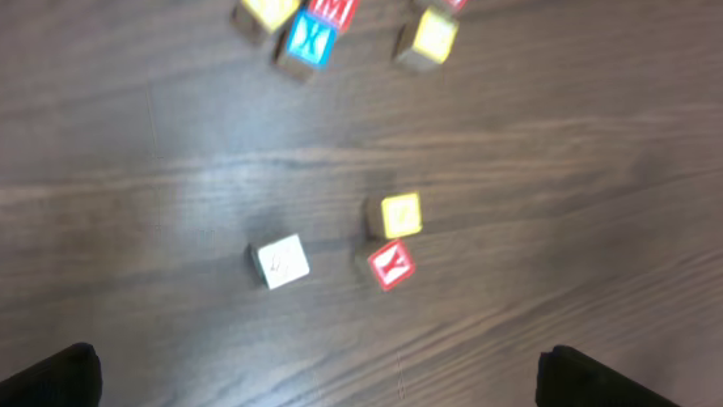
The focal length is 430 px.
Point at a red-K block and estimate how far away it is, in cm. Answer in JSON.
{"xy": [389, 261], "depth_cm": 31.6}
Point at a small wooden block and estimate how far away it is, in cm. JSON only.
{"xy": [427, 37], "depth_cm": 31.9}
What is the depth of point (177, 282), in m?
0.301
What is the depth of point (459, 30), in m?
0.362
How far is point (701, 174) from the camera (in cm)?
46.5
